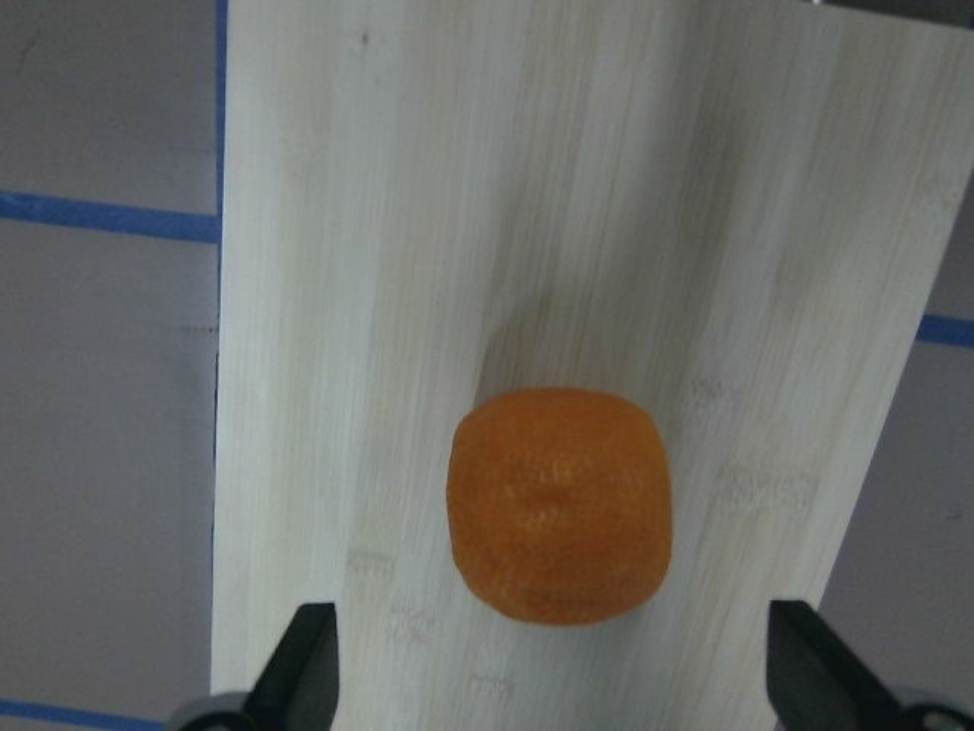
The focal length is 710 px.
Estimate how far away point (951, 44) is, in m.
0.21
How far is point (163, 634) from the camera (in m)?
0.31
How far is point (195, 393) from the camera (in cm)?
26.9
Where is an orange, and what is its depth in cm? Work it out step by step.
Position in the image: (559, 509)
Opposite edges: (448, 506), (670, 506)
Size in pixels = 670 - 448 = 222 px
True size ≈ 6.6 cm
Distance from the camera = focal length * true size / size in pixels = 710 * 6.6 / 222 = 21.1 cm
